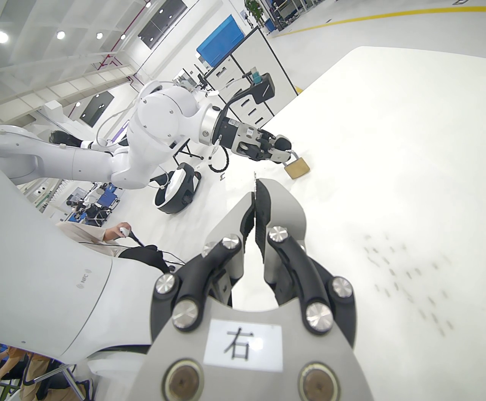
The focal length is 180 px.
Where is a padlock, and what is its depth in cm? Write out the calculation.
Position in the image: (297, 167)
Endpoints: (285, 170), (301, 158)
Apparent size = sqrt((301 - 285)**2 + (170 - 158)**2) = 20 px
Physical size ~ 4.0 cm
Distance from the camera = focal length * physical size / apparent size = 180 * 4.0 / 20 = 36.0 cm
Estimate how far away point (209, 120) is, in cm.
32.0
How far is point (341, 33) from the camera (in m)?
2.485
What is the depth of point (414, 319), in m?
0.168
